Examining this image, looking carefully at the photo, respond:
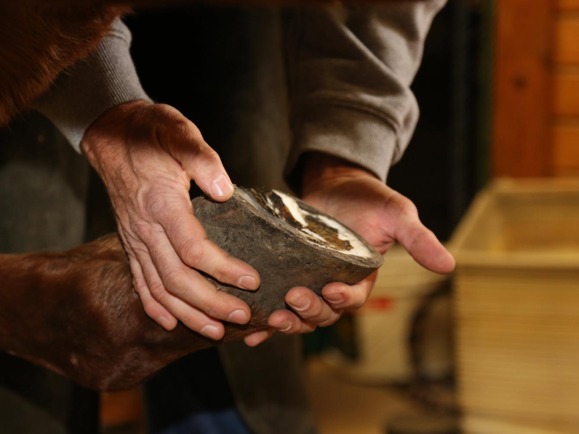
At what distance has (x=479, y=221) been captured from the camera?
1.43 meters

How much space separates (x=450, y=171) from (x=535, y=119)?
1.15ft

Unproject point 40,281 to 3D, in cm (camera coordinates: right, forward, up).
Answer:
(-20, 51, -5)

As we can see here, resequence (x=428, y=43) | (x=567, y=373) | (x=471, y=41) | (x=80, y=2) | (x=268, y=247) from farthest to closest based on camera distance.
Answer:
(x=471, y=41)
(x=567, y=373)
(x=428, y=43)
(x=268, y=247)
(x=80, y=2)

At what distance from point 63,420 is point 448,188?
110 cm

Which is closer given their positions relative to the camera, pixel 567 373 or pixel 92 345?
pixel 92 345

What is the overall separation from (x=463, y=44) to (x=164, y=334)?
1.32m

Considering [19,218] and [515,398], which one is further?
[515,398]

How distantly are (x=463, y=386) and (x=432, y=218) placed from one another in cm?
33

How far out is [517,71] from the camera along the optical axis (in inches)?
69.6

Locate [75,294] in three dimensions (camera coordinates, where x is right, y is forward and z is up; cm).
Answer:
(-17, 50, -6)

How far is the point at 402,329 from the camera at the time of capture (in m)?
1.75

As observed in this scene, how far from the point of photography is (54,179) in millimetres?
637

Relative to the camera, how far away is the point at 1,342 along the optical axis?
53 cm

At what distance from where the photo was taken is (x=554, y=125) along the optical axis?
1810mm

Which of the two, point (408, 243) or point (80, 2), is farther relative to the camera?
point (408, 243)

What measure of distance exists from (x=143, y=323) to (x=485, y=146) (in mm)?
1466

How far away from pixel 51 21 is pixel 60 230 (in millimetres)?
352

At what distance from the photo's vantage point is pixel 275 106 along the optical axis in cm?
52

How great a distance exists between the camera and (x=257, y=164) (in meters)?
0.52

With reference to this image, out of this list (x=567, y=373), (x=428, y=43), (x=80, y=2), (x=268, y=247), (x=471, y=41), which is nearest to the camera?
(x=80, y=2)

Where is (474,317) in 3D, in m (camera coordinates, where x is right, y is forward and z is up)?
(0.34, 1.18, -0.18)

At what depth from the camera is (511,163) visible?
1845 millimetres
